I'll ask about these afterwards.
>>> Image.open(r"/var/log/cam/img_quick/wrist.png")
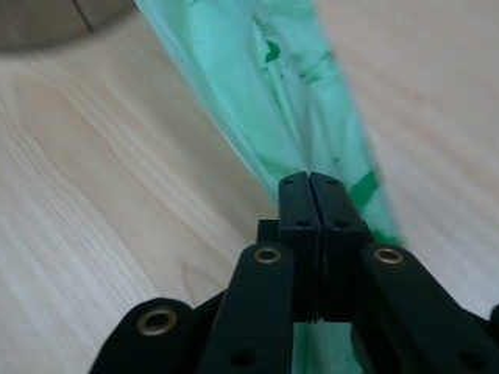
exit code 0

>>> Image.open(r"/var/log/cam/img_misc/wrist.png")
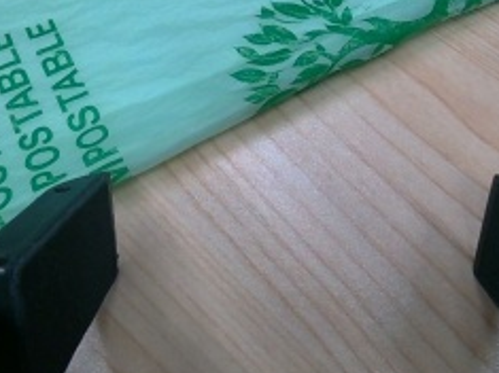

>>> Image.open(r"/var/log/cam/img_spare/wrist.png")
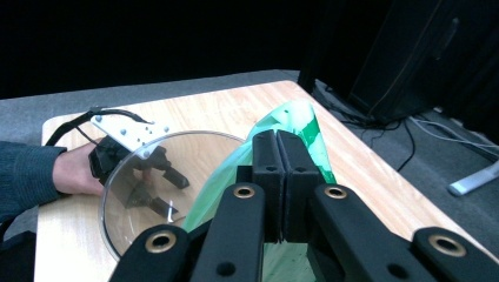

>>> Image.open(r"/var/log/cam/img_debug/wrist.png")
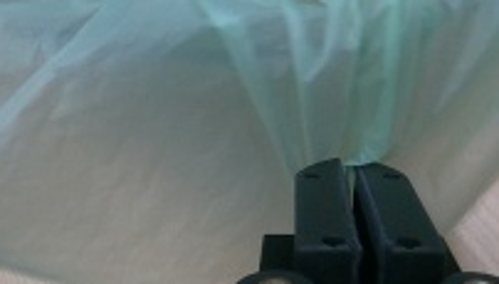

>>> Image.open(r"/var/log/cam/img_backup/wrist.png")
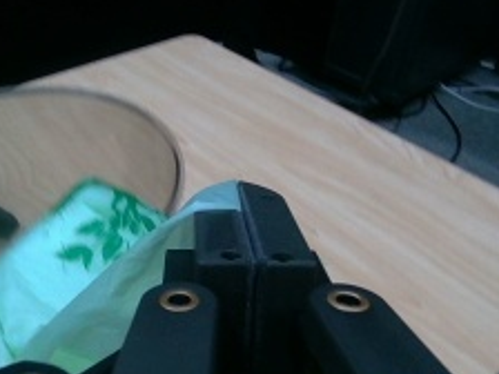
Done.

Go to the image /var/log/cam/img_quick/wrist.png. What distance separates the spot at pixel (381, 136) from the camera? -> roughly 15.0 cm
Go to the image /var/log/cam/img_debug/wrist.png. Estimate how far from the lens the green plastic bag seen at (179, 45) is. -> roughly 13.3 cm
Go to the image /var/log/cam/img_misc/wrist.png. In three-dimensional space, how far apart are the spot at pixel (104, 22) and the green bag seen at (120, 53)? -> roughly 1.4 cm
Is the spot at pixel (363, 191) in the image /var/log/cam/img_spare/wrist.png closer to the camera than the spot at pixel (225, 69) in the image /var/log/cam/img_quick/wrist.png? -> no
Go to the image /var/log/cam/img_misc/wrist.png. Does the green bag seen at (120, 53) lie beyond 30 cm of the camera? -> no
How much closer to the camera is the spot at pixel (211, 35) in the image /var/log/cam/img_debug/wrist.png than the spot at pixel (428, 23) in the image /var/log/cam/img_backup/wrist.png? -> 147.3 cm
